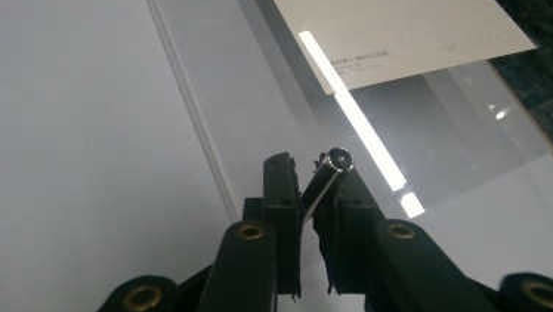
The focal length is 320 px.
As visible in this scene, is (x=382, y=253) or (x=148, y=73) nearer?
(x=382, y=253)

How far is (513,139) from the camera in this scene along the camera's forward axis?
12.15 inches

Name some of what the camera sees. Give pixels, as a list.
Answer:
- small metal pin (326, 178)

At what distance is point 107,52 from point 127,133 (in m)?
0.040

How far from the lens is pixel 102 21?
14.0 centimetres

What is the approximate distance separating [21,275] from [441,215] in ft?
0.654

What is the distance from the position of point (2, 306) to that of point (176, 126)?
0.078 metres

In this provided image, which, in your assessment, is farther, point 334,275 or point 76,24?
point 76,24

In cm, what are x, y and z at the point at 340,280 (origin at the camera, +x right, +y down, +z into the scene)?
(1.5, 3.0, 7.7)

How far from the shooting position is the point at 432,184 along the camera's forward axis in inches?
8.06

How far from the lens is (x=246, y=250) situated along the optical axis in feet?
0.203

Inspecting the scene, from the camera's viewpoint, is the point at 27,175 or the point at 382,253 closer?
the point at 382,253

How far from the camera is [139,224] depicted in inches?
4.22

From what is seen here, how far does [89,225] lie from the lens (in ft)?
0.327

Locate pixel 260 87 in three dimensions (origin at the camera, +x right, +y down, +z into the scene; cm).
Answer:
(-0.8, -3.6, 16.9)

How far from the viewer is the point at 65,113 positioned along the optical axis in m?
0.113

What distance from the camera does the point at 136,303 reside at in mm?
50

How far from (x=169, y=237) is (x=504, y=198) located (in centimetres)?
24.8
